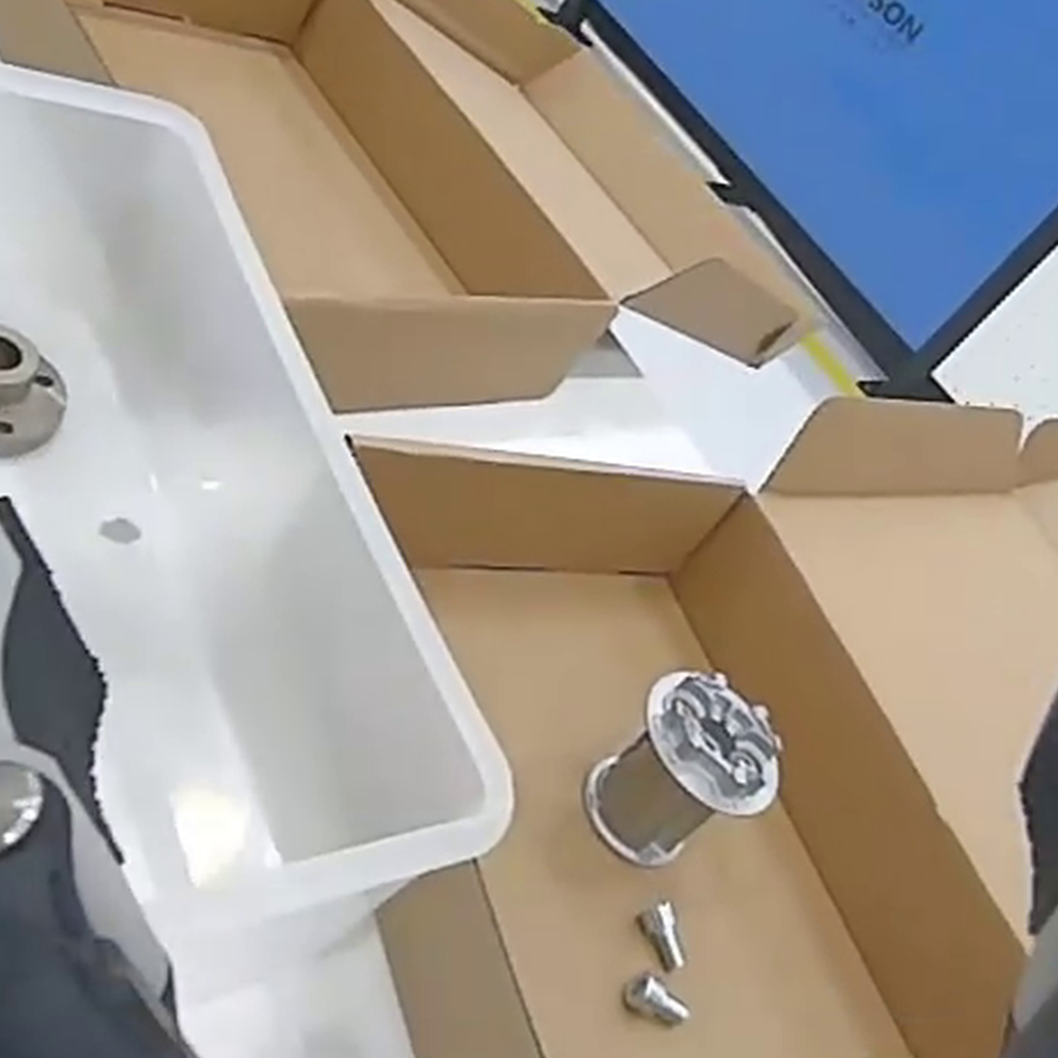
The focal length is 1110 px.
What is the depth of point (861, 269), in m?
2.74
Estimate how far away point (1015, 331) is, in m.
2.31
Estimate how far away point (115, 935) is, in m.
0.08
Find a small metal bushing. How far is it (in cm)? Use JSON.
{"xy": [708, 758], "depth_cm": 36.5}
